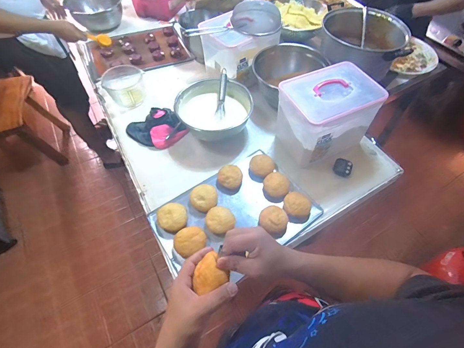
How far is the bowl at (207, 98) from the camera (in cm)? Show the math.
Endpoints: (173, 109), (253, 109)
Actual size ≈ 30.6 cm
Apparent size = 253 - 173 = 80 px
Focal length ≈ 260 px
Depth = focal length · actual size / apparent size = 260 · 30.6 / 80 = 99.5 cm
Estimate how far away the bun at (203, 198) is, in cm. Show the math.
Endpoints: (204, 183), (204, 213)
Actual size ≈ 9.3 cm
Apparent size = 213 - 183 = 30 px
Depth = focal length · actual size / apparent size = 260 · 9.3 / 30 = 80.6 cm
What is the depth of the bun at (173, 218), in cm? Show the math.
Endpoints: (173, 202), (173, 234)
Actual size ≈ 9.5 cm
Apparent size = 234 - 202 = 32 px
Depth = focal length · actual size / apparent size = 260 · 9.5 / 32 = 77.2 cm
